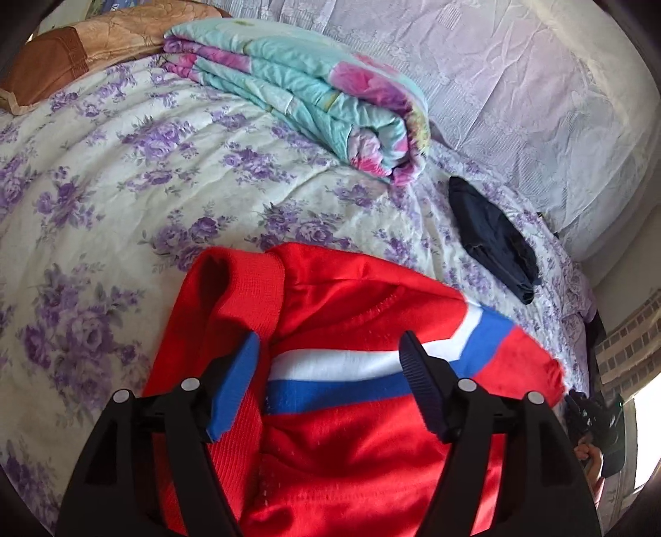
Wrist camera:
Compared with the surface at (459,268), is the floral bedspread seen at (124,198) farther from the camera? Return JSON.
=> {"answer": false}
The dark folded garment seen at (491,240) is how far from the camera? Use centimeters. Return JSON.
=> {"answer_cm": 39.4}
Does the camera see the surface at (423,96) from a shorter distance than the surface at (129,260)? Return JSON.
=> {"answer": false}
For my depth test, please say which of the surface at (203,390) and the surface at (309,234) is the farther object. Return JSON.
=> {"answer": "surface at (309,234)"}
